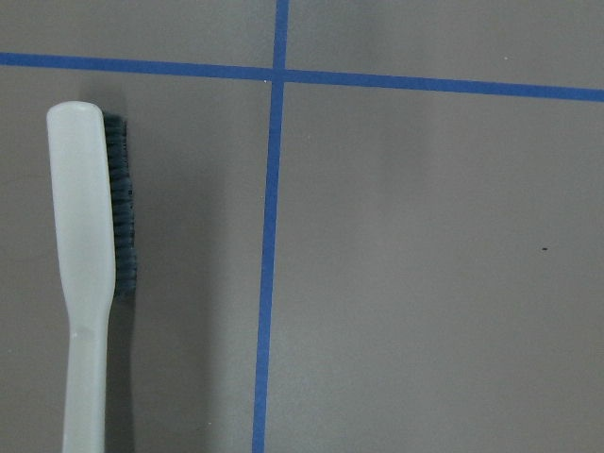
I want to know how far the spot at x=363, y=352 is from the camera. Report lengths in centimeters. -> 36.2 cm
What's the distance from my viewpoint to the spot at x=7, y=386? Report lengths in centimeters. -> 35.2 cm
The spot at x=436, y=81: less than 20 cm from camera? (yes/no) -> no
